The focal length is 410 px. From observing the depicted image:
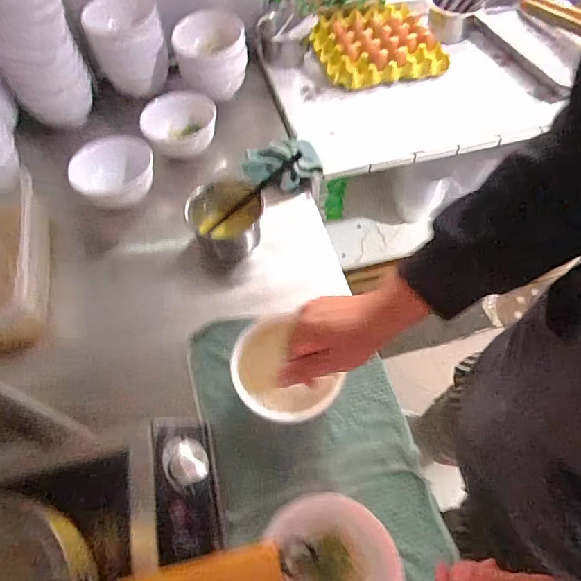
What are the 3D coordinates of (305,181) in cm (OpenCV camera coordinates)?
(3.0, -21.1, 79.8)

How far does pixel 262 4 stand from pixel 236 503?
1355 millimetres

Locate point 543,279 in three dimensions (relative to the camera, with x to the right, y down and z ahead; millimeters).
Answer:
(241, -10, 385)

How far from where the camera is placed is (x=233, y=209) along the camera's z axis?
75.0 cm

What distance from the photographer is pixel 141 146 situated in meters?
0.812

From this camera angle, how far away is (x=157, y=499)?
44.3 centimetres

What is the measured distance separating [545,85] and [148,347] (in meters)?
1.079

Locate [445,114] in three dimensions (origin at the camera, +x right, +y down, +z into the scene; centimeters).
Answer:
(40.4, -45.9, 106.1)

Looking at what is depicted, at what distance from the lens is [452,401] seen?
0.774m

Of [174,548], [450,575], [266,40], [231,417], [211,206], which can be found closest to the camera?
[450,575]

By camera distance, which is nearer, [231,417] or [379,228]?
[231,417]

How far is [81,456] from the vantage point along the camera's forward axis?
0.463m

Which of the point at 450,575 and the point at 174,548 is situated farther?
the point at 174,548

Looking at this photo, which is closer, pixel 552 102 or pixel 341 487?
pixel 341 487

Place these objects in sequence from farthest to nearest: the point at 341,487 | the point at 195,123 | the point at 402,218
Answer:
1. the point at 402,218
2. the point at 195,123
3. the point at 341,487

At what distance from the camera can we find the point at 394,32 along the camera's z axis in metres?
1.044

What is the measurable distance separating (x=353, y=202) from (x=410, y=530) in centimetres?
88.3

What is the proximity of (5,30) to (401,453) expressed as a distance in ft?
3.196

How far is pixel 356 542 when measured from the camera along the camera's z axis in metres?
0.454

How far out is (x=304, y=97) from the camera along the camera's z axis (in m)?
0.991

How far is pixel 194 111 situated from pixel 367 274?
0.699 m

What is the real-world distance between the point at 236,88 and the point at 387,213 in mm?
544

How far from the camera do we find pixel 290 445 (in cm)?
54.8
